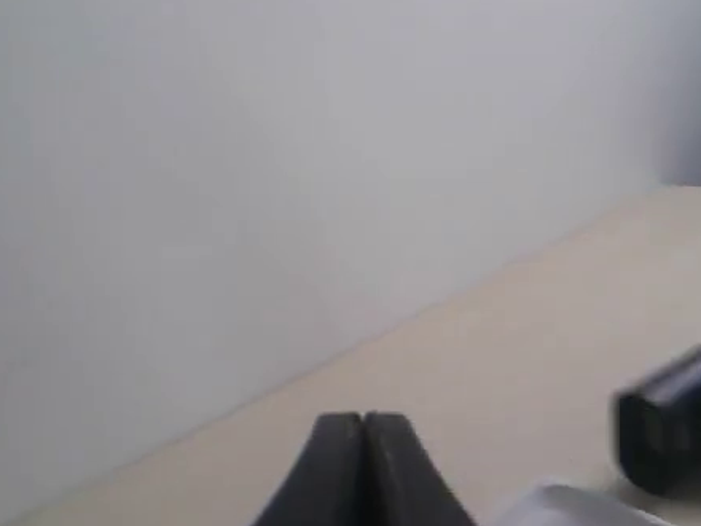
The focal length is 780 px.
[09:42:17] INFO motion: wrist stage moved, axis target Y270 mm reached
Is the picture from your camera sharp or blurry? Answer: Blurry and soft
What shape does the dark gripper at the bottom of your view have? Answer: It tapers towards the top, like a triangle with its tip cut off.
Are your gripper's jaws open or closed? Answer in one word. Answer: Closed
Compare the depth of the spot at pixel x=692, y=421 and pixel x=153, y=415; which is closer to the camera? Answer in a sentence. Answer: Out of the spot at pixel x=692, y=421 and pixel x=153, y=415, closest to the camera is the spot at pixel x=692, y=421.
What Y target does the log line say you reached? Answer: Y270 mm
Less than 10 inches between the lens and pixel x=24, y=80? True or false? Answer: False
